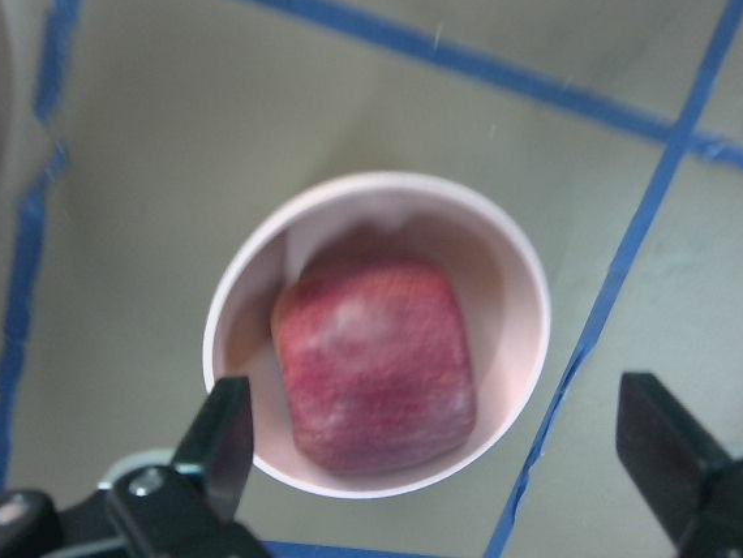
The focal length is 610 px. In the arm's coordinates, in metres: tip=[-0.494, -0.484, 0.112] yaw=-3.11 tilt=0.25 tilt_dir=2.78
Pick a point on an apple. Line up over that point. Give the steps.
Apple: at (368, 333)
Where the gripper would land: (401, 331)
Error right in the image ≈ -0.010 m
Error up in the image ≈ -0.001 m
Image right, in the arm's axes = (cos(yaw), sin(yaw)) = (cos(-3.11), sin(-3.11)) = (-1.000, -0.032)
Image up, in the arm's axes = (-sin(yaw), cos(yaw)) = (0.032, -1.000)
Move = error right × image right + error up × image up = -0.010 × (-1.000, -0.032) + (-0.001) × (0.032, -1.000) = (0.010, 0.001) m
Target = tip + move = (-0.494, -0.484) + (0.010, 0.001) = (-0.484, -0.483) m
Distance to move = √(0.010² + 0.001²) = 0.010 m
Lined up before the move (within 0.02 m)? 0.010 < 0.02, so yes
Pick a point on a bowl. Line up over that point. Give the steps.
Bowl: at (432, 218)
Where the gripper would land: (401, 331)
Error right in the image ≈ 0.024 m
Error up in the image ≈ 0.022 m
Image right, in the arm's axes = (cos(yaw), sin(yaw)) = (cos(-3.11), sin(-3.11)) = (-1.000, -0.032)
Image up, in the arm's axes = (-sin(yaw), cos(yaw)) = (0.032, -1.000)
Move = error right × image right + error up × image up = 0.024 × (-1.000, -0.032) + 0.022 × (0.032, -1.000) = (-0.023, -0.023) m
Target = tip + move = (-0.494, -0.484) + (-0.023, -0.023) = (-0.517, -0.507) m
Distance to move = √((-0.023)² + (-0.023)²) = 0.033 m
Lined up before the move (within 0.02 m)? 0.033 ≥ 0.02, so no
